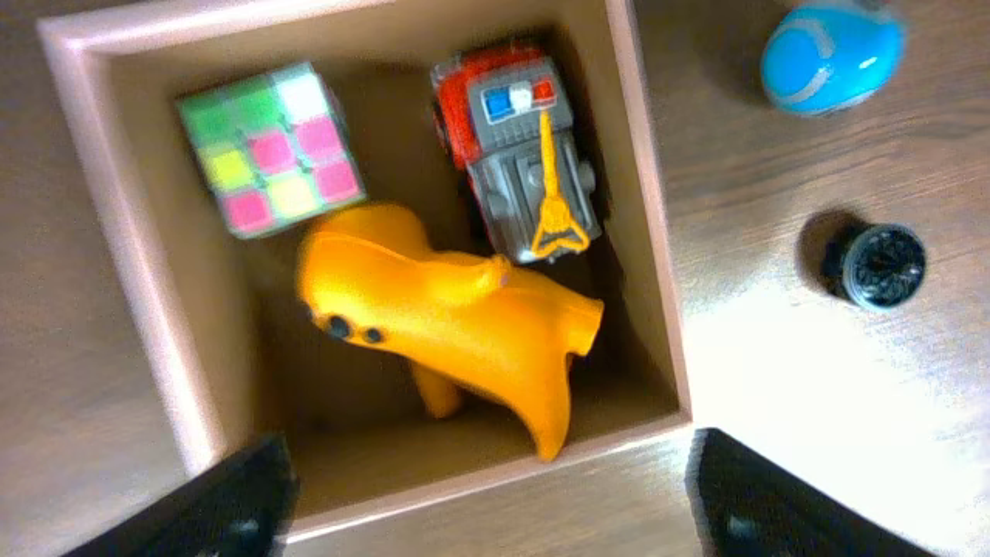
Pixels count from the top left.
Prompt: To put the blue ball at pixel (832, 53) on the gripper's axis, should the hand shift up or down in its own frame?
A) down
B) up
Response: B)

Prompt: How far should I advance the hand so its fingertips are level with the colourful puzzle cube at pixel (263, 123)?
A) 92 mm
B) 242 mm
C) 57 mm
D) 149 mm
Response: D)

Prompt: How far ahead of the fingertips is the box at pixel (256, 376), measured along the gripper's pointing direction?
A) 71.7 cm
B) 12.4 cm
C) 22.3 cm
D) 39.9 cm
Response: B)

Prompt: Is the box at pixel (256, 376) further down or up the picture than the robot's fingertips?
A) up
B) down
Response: A)

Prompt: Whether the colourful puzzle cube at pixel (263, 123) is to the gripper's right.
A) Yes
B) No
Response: B)

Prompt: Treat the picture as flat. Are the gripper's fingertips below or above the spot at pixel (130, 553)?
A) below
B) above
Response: B)

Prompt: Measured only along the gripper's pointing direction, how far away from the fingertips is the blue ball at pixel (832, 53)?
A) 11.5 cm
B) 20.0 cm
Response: B)

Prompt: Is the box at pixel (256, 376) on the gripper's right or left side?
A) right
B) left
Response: B)

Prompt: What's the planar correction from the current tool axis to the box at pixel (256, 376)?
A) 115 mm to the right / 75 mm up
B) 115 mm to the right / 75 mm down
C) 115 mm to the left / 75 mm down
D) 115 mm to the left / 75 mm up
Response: C)

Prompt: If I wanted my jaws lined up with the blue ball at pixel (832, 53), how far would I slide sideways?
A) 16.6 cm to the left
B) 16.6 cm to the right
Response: B)

